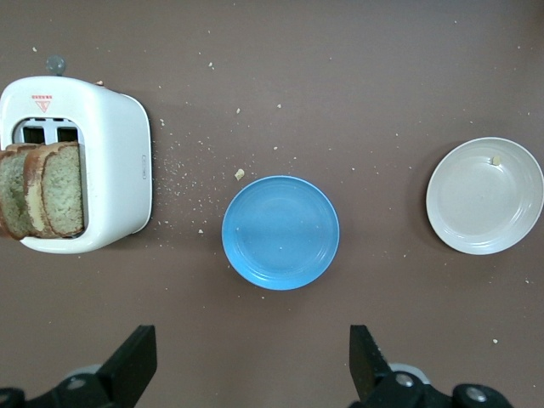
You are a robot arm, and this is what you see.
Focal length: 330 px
Gripper vs the toaster @ (44, 110) in the camera picture: move up or move down to point straight at it?
up
would 6 in of forward travel leave the gripper short of the bread slice @ (52, 166)
Return a boolean.
True
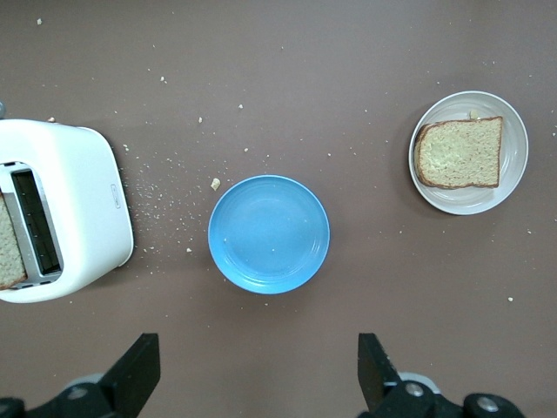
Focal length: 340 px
Gripper vs the white toaster @ (61, 185) in the camera picture: move up or move down to point straight at it?
up
would 40 in of forward travel leave the gripper short of the blue plate @ (270, 234)
Return a boolean.
False
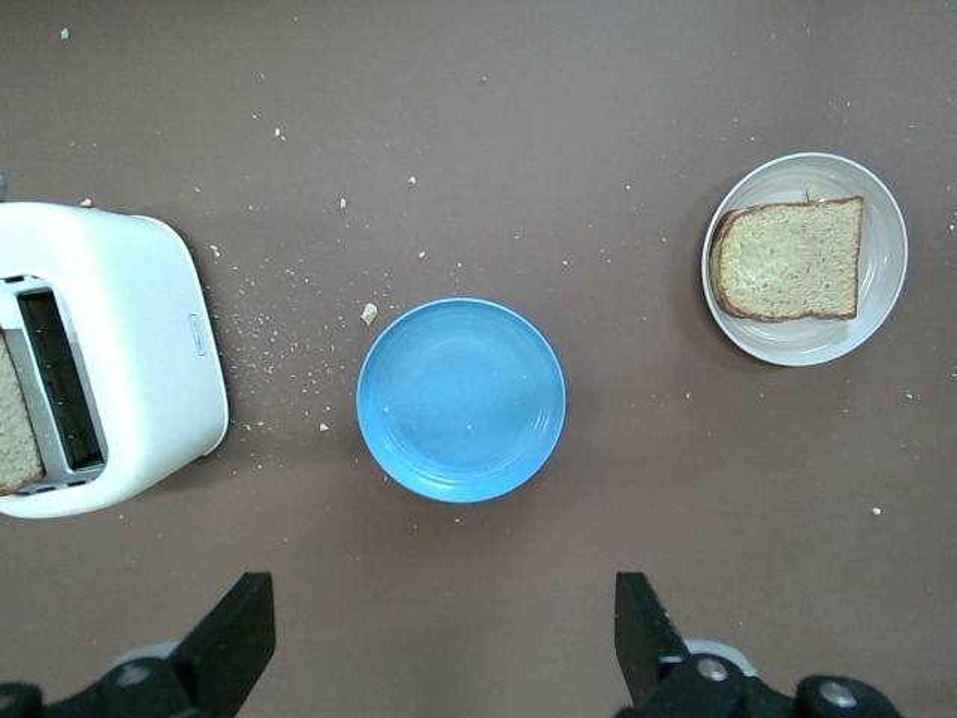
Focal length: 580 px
Gripper vs the toaster @ (105, 320) in the camera picture: move up or move down to point straight at it?
up
would 30 in of forward travel leave the gripper short of the blue plate @ (459, 397)
Return a boolean.
False
